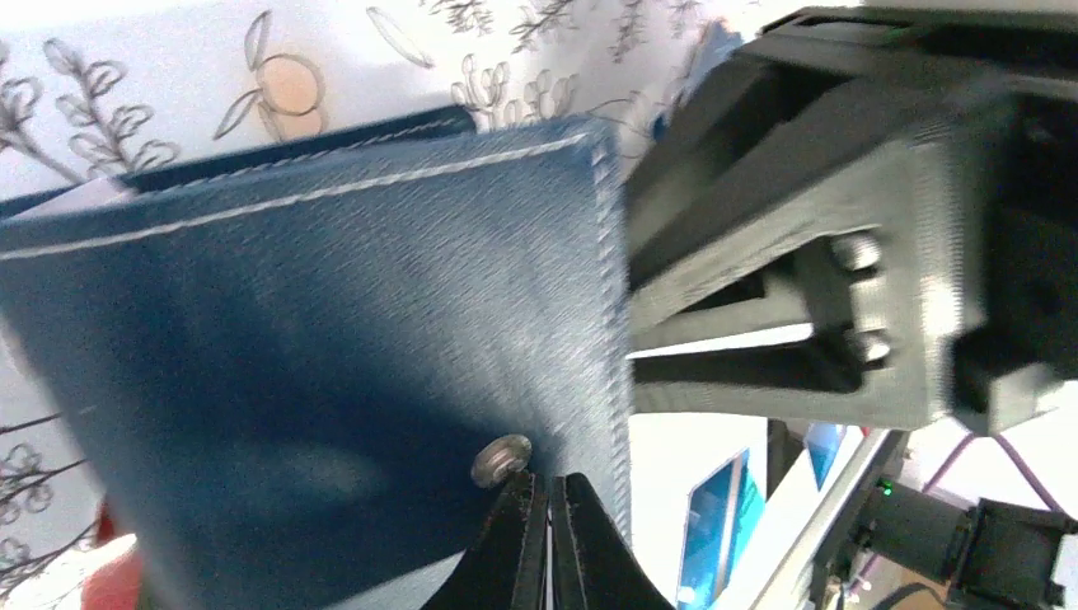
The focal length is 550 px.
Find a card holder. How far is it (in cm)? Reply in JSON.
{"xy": [323, 317], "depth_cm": 6.5}
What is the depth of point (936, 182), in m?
0.077
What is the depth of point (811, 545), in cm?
39.4
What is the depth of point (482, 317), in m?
0.075
